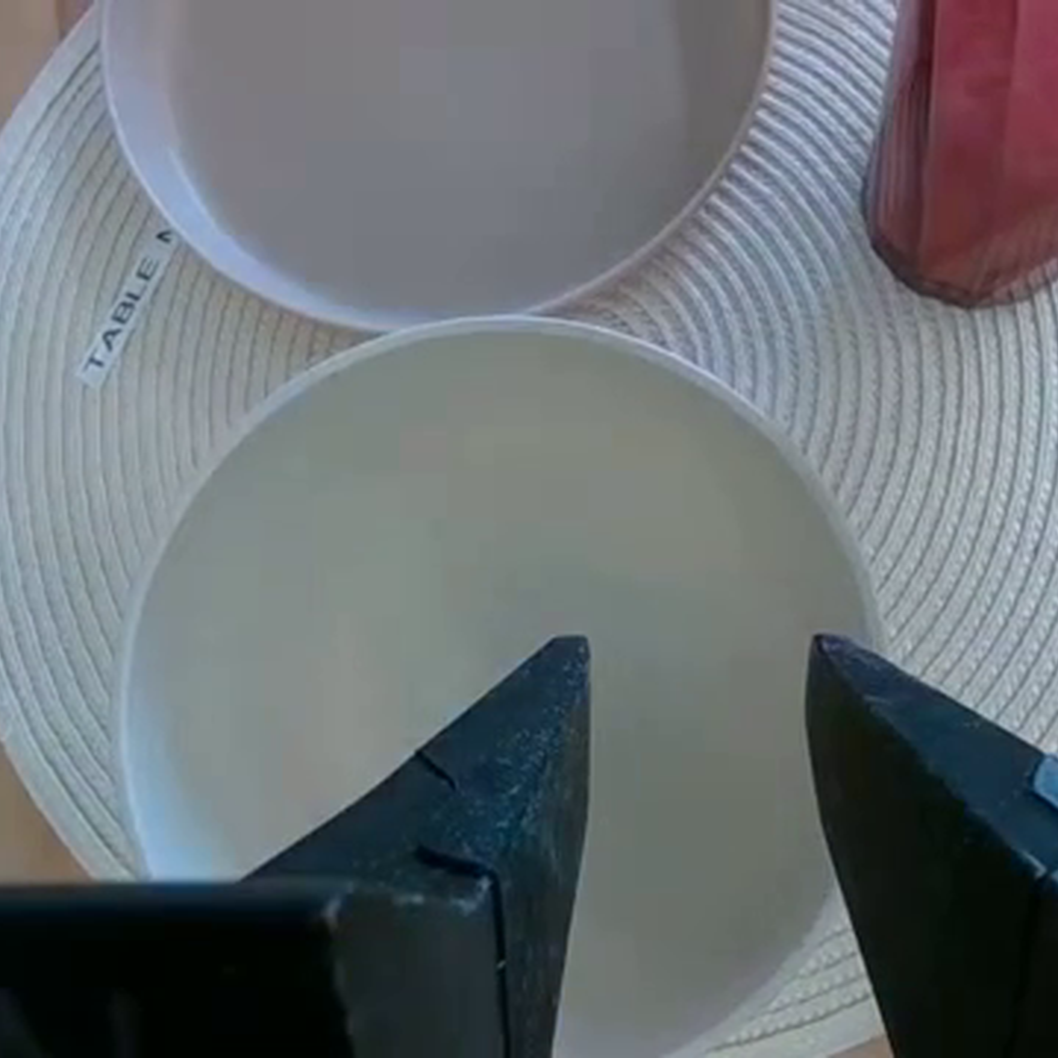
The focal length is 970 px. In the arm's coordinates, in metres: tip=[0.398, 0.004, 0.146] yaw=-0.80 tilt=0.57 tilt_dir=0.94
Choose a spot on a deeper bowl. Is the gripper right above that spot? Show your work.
Deeper bowl: pixel (401, 589)
Where the gripper would land: (734, 711)
Error right in the picture: about -0.082 m
Error up in the picture: about 0.028 m
Picture right, in the arm's axes = (cos(yaw), sin(yaw)) = (cos(-0.80), sin(-0.80)) = (0.697, -0.717)
Picture up, in the arm's axes = (-sin(yaw), cos(yaw)) = (0.717, 0.697)
Move = error right * picture right + error up * picture up = -0.082 * (0.697, -0.717) + 0.028 * (0.717, 0.697) = (-0.037, 0.078) m
Target = tip + move = (0.398, 0.004) + (-0.037, 0.078) = (0.361, 0.082) m
Length of the move = sqrt((-0.037)^2 + 0.078^2) = 0.086 m
Lined up (within 0.02 m)? 0.086 >= 0.02, so no
